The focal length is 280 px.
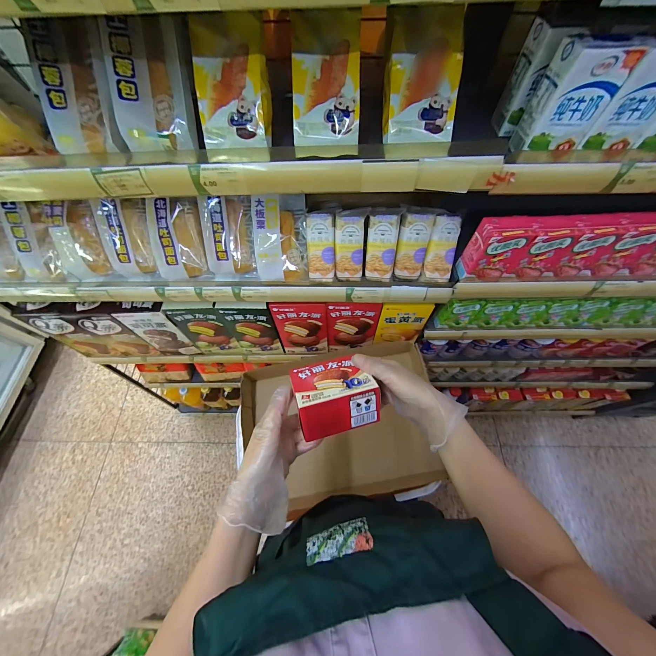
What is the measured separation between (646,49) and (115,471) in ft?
5.951

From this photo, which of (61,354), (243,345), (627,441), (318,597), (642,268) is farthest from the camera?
(61,354)

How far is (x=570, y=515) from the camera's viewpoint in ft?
3.894

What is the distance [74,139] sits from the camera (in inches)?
13.85

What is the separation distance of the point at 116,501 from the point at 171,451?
0.884 ft

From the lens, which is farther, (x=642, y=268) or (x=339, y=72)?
(x=642, y=268)

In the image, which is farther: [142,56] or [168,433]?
[168,433]

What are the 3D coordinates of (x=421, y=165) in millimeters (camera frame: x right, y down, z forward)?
(115, -200, 343)

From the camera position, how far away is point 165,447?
127.5cm

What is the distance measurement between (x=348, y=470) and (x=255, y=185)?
57.2 centimetres

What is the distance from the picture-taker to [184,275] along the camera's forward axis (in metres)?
0.507

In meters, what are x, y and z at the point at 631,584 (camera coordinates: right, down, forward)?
(1.177, 0.993, 1.077)

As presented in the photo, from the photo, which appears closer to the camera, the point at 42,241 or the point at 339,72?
the point at 339,72

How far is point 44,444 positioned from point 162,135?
5.271ft

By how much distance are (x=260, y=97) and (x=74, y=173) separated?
0.859 feet

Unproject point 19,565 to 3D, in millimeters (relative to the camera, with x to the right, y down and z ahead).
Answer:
(-1185, 911, 1068)

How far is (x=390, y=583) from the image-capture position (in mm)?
195

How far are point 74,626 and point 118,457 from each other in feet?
1.790

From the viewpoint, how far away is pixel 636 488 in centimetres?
122.7

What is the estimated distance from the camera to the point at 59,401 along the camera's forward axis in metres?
1.372

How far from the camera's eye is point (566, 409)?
1168 mm

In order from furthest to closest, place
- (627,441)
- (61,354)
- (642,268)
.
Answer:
(61,354) → (627,441) → (642,268)

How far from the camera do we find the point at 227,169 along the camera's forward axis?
0.355 m
